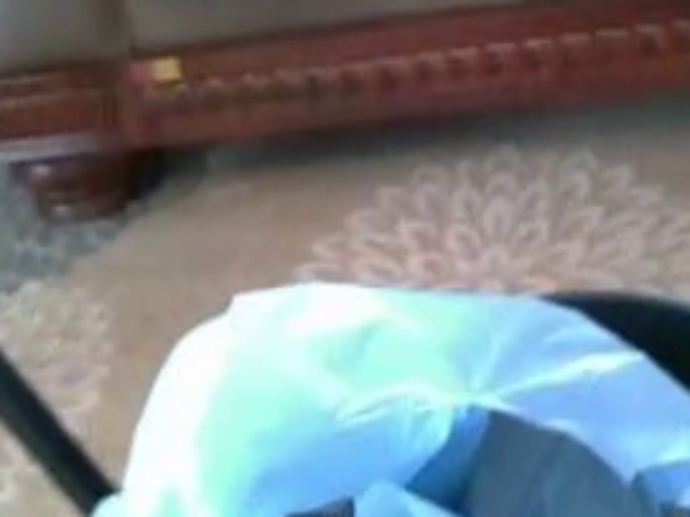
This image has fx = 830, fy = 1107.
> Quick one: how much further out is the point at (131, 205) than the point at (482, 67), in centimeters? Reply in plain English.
From the viewpoint, the point at (131, 205) is farther than the point at (482, 67) by approximately 21.8 cm.
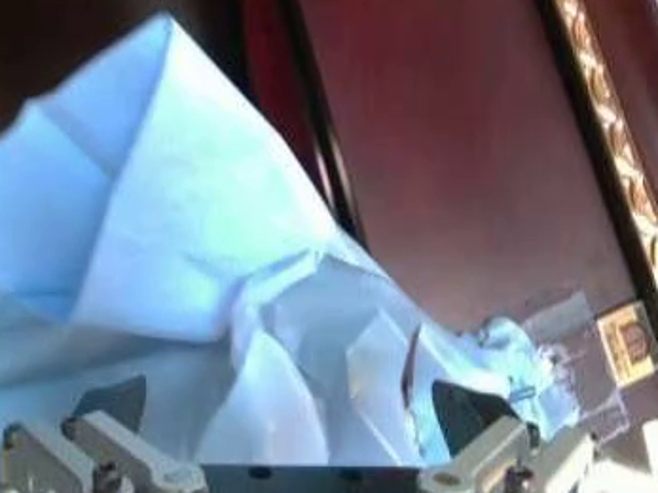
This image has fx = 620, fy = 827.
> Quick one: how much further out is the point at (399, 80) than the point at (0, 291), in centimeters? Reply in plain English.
From the viewpoint, the point at (399, 80) is farther than the point at (0, 291) by approximately 6.5 cm.
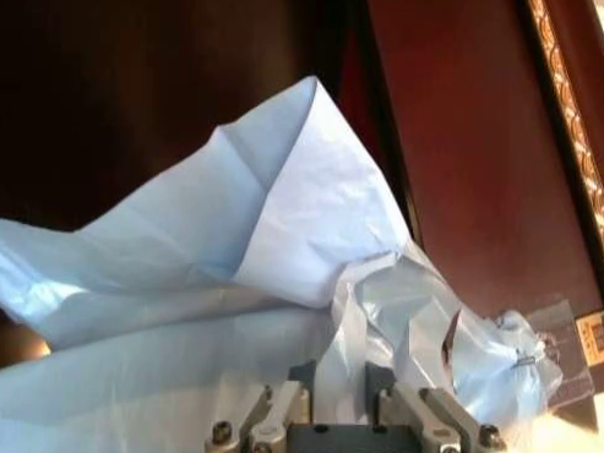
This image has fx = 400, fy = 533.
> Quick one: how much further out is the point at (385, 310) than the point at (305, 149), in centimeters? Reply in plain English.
From the viewpoint, the point at (385, 310) is farther than the point at (305, 149) by approximately 4.8 cm.
